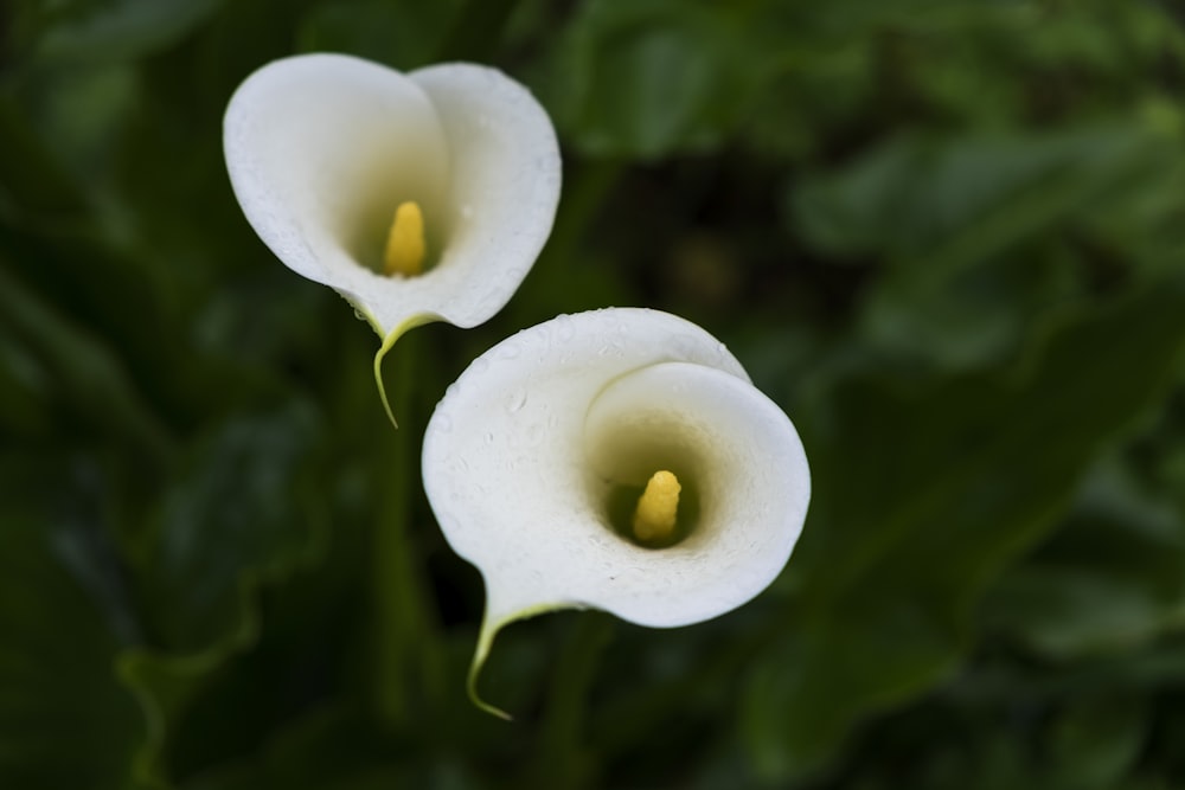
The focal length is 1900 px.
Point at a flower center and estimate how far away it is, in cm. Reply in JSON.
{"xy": [658, 508], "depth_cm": 54.2}
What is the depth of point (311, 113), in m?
0.585
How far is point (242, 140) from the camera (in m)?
0.549
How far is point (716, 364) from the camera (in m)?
0.523
